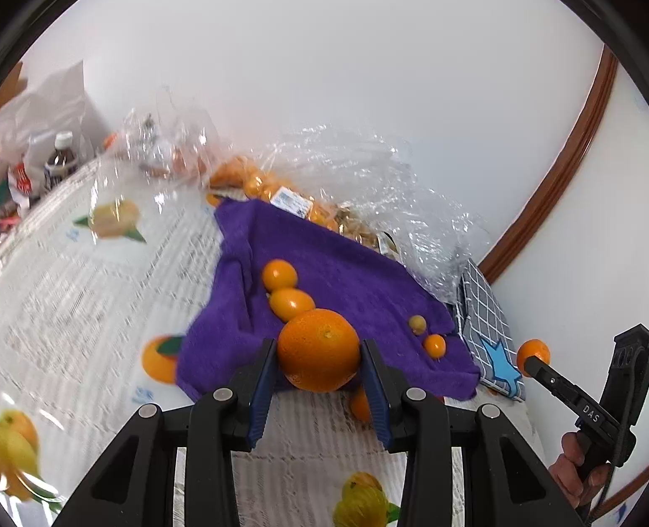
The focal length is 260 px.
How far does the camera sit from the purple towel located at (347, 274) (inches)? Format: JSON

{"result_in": 14.3}

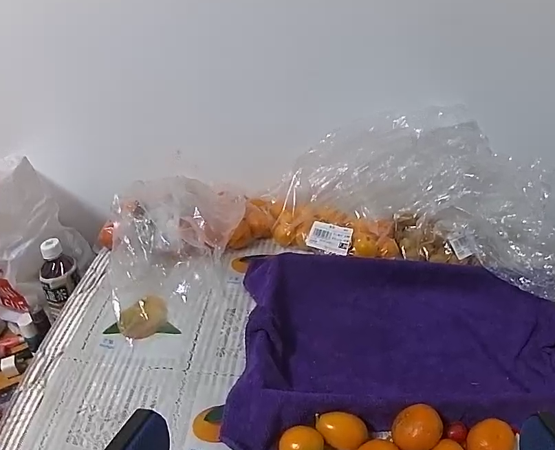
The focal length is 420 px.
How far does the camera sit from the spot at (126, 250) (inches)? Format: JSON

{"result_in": 18.5}

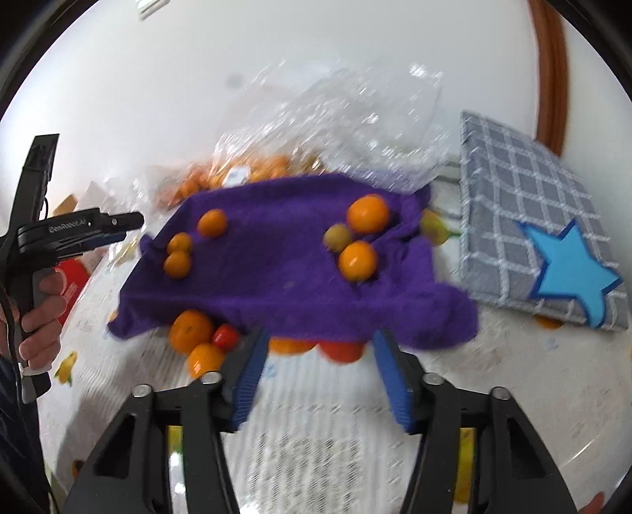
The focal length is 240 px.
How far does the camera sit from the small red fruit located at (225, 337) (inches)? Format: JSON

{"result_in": 7.1}

